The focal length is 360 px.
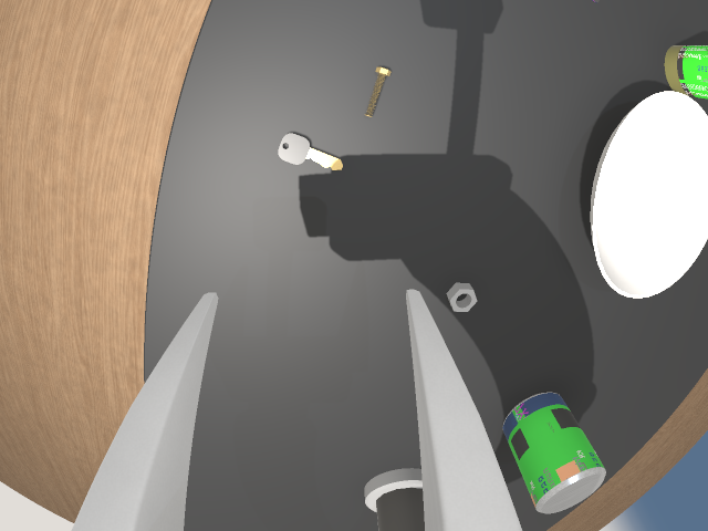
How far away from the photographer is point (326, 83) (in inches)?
7.84

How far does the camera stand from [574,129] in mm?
214

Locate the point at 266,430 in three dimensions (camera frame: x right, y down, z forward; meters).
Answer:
(-0.087, 0.164, 0.325)

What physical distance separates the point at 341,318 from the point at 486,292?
114mm

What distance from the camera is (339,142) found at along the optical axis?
0.707 feet

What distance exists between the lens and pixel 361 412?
0.316m

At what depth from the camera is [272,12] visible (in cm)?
17.7

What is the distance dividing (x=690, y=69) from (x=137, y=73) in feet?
4.301

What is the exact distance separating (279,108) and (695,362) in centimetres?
60.7

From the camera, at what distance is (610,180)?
22.6cm

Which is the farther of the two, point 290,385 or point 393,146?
point 290,385

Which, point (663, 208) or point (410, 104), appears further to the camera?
point (663, 208)

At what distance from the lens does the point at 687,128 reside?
188 mm

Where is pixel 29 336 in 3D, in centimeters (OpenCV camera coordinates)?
(-171.3, 37.7, 133.2)

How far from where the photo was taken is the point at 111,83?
2.993 feet

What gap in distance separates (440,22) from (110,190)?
129.0cm

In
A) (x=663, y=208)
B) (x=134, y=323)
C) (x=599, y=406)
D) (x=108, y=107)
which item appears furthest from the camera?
(x=134, y=323)
